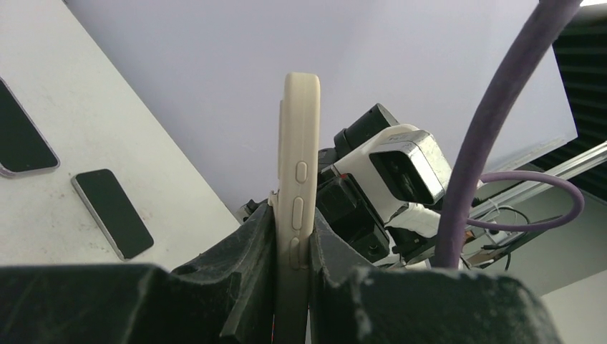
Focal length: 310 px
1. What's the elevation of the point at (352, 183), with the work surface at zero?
14.0 inches
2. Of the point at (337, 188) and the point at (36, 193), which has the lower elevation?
the point at (36, 193)
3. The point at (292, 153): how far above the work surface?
14.0 inches
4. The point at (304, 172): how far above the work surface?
14.0 inches
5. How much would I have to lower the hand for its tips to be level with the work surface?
13.0 inches
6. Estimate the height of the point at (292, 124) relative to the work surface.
14.1 inches
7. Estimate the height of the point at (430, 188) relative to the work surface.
15.6 inches
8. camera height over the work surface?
14.7 inches
